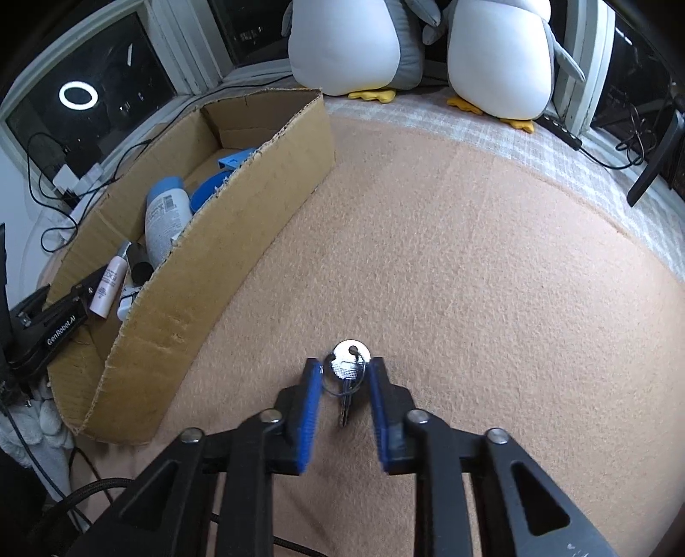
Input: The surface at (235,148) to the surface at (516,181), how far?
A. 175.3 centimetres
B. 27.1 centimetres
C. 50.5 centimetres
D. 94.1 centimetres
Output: B. 27.1 centimetres
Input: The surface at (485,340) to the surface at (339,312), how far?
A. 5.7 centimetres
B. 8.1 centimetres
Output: B. 8.1 centimetres
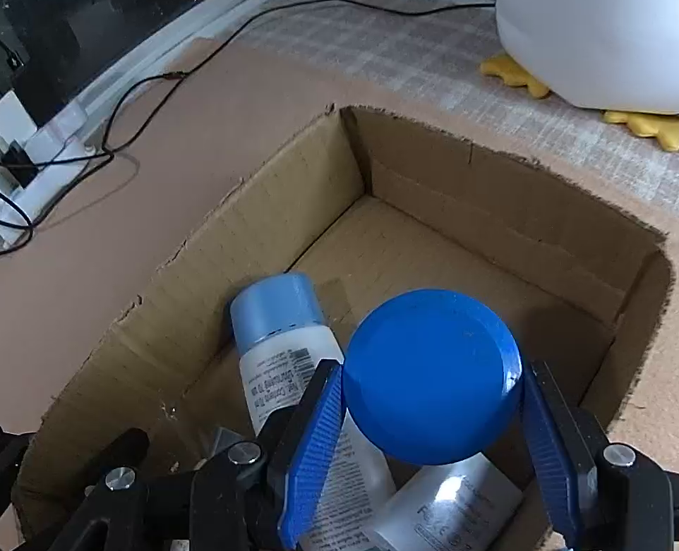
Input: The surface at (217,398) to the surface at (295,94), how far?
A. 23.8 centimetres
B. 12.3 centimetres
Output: A. 23.8 centimetres
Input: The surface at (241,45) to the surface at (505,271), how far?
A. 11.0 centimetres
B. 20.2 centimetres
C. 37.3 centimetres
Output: C. 37.3 centimetres
